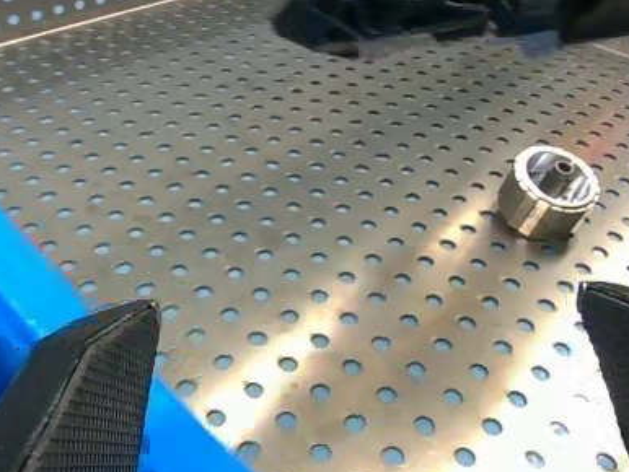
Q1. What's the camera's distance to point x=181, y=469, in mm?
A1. 113 millimetres

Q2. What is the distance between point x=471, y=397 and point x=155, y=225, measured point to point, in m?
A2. 0.13 metres

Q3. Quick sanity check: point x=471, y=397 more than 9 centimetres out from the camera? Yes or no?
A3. yes

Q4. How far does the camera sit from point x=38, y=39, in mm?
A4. 349 millimetres

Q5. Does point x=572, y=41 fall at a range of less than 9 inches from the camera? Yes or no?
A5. yes

